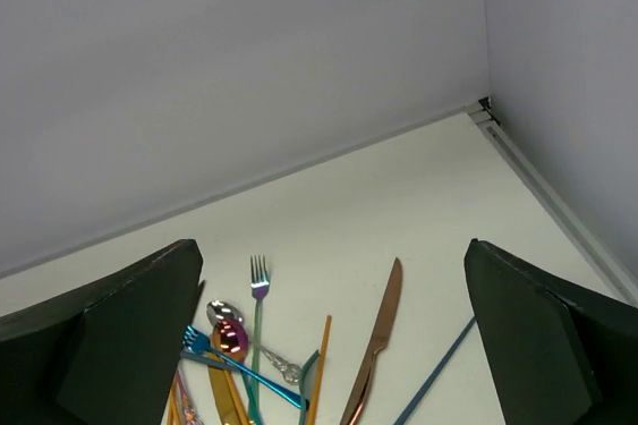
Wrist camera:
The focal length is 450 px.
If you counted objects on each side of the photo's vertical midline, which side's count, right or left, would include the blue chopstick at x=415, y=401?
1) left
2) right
2
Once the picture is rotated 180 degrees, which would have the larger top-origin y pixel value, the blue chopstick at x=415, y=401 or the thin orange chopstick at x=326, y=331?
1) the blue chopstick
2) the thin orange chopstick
2
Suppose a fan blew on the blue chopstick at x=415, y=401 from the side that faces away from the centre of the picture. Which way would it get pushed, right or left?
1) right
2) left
2
